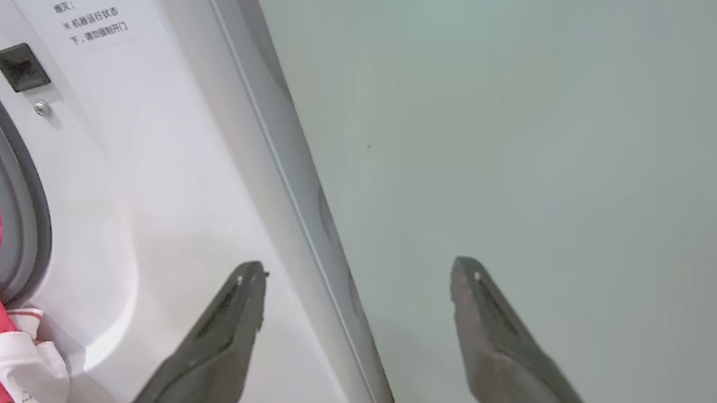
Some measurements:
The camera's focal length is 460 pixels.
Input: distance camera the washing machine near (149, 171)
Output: 9.6 inches
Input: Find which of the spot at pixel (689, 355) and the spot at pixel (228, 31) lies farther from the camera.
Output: the spot at pixel (689, 355)
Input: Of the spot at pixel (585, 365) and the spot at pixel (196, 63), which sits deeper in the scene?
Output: the spot at pixel (585, 365)
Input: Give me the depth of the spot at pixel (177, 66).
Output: 8.1 inches
